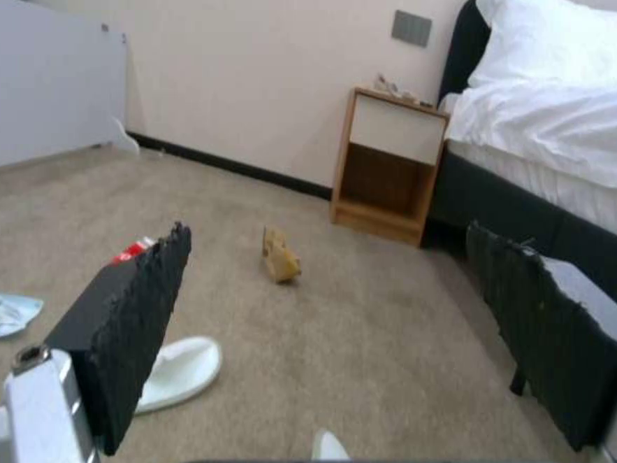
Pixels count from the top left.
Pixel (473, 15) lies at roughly 148.4 centimeters from the camera.
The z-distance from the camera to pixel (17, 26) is 110.6 centimeters.
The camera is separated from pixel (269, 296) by 89.2 centimeters.
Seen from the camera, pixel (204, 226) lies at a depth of 116.7 centimeters.
